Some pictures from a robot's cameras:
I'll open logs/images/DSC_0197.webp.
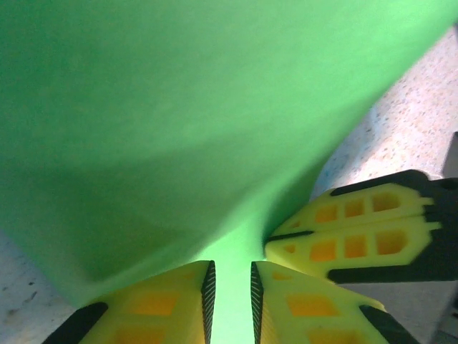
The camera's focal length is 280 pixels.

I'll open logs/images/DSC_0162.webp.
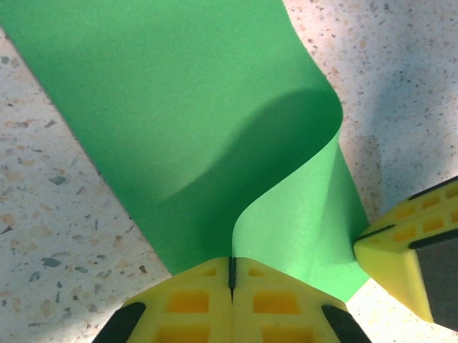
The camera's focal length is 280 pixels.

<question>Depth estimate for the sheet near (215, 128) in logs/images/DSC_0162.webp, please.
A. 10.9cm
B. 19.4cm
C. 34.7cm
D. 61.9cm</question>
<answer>A</answer>
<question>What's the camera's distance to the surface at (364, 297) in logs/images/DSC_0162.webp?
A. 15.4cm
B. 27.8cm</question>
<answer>A</answer>
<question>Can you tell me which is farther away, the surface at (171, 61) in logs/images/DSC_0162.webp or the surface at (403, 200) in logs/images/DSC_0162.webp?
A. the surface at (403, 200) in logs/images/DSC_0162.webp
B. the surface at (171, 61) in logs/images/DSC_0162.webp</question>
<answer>A</answer>
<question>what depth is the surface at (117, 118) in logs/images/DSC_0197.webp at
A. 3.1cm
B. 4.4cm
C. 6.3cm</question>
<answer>C</answer>
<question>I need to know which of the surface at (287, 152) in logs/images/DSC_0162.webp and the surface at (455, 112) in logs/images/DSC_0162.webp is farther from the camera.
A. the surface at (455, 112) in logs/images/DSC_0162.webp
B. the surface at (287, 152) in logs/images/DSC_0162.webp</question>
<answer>A</answer>
